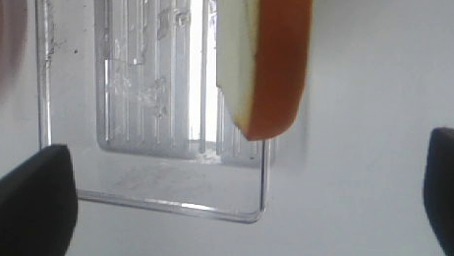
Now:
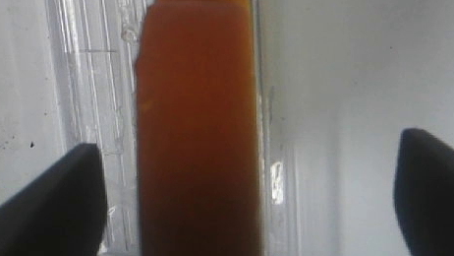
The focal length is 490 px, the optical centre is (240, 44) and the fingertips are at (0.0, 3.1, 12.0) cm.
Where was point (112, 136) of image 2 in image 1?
[137, 50]
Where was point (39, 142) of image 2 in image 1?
[80, 51]
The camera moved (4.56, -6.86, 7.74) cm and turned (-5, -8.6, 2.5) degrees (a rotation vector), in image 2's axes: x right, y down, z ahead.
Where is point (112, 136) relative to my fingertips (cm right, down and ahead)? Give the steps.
Match in image 1: (137, 50)
Lens distortion: small
Without the rotation = (137, 50) rotated by (5, 8.6, -2.5) degrees = (211, 10)
Disparity in y = 10 - 136 = -126 px
Pixels from centre = 10 - 44 = -34 px
Depth = (focal length × move down - pixels from centre × move ahead) / disparity = (490 × (-6.86) - (-34) × 7.74) / (-126) = (-3361.4 - (-263.16)) / (-126) = -3098.24 / (-126) = 24.6 cm
Right of the camera = (x - centre x) × depth / focal length = (112 - 240) × 24.6 / 490 = -6.4 cm
Down from the camera = (y - centre y) × depth / focal length = (136 - 44) × 24.6 / 490 = 4.6 cm
From the fingertips = (right, down, depth) - fingertips = (-6.4, 4.6, 24.6) - (0.0, 3.1, 12.0) = (-6.4, 1.5, 12.6) cm
Between the fingers? no
